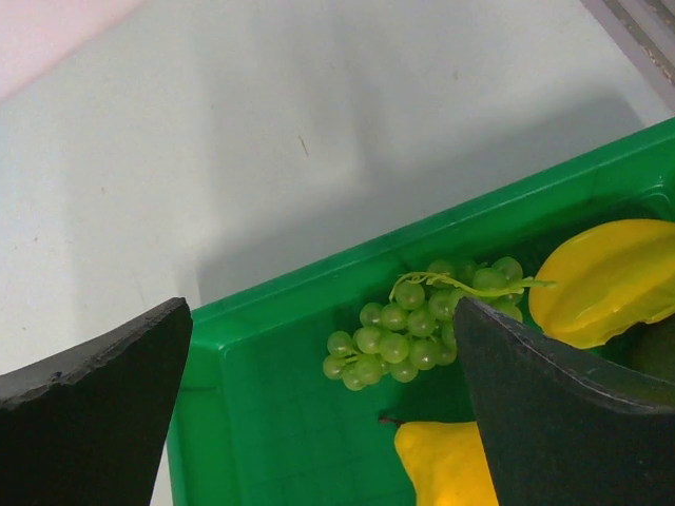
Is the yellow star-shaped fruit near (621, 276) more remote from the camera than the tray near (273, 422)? nope
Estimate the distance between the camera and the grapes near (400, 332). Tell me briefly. Maybe 297 mm.
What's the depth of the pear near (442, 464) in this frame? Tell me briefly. 240 mm from the camera.
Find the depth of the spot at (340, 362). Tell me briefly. Estimated at 315 mm.
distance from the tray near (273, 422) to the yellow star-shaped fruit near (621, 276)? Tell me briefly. Best guess: 249 mm.
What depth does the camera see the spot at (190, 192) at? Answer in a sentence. It's about 436 mm away.
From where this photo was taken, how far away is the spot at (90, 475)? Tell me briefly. 84 mm from the camera.
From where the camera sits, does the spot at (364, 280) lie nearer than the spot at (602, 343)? nope
